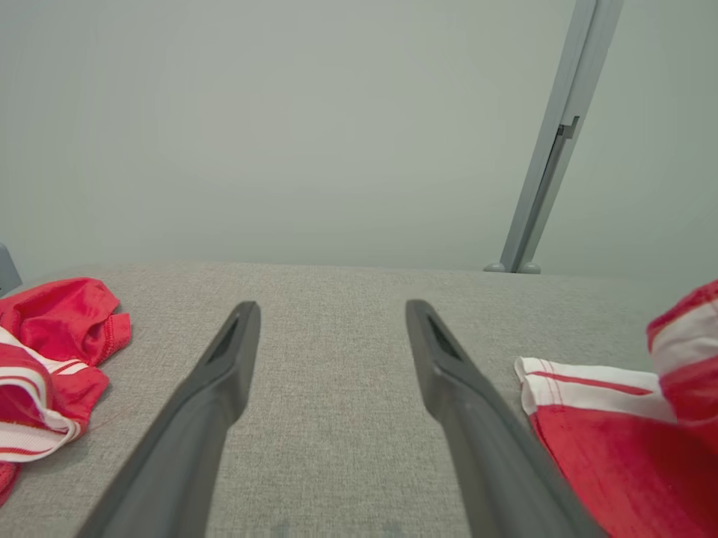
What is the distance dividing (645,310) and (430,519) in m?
0.31

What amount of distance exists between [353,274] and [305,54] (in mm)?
363

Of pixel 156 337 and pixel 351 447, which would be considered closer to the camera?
pixel 351 447

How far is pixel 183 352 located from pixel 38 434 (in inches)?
3.62

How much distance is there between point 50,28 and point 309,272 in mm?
539

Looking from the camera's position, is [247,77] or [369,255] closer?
[247,77]

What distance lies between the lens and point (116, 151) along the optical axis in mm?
583

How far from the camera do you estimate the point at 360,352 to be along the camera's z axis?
25.7cm

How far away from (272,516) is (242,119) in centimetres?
55.9

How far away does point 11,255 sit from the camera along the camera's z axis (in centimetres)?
66.4

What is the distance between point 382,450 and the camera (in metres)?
0.19

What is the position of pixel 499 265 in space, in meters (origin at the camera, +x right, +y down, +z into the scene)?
(0.267, -0.005, 0.717)

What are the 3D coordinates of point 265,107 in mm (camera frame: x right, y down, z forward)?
(-145, -247, 566)

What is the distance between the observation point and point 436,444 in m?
0.19

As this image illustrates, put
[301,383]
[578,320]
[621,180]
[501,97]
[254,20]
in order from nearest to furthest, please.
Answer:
[301,383]
[578,320]
[254,20]
[501,97]
[621,180]

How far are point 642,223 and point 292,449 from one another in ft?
2.51

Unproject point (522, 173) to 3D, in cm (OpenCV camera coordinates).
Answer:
(27.2, -15.8, 63.1)

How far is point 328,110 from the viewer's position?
571 millimetres

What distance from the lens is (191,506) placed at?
0.06m

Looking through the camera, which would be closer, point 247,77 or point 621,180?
point 247,77

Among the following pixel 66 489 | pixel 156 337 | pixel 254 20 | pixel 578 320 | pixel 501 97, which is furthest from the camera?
pixel 501 97

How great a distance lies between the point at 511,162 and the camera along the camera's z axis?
0.62 meters

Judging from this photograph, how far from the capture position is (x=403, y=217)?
0.66 meters
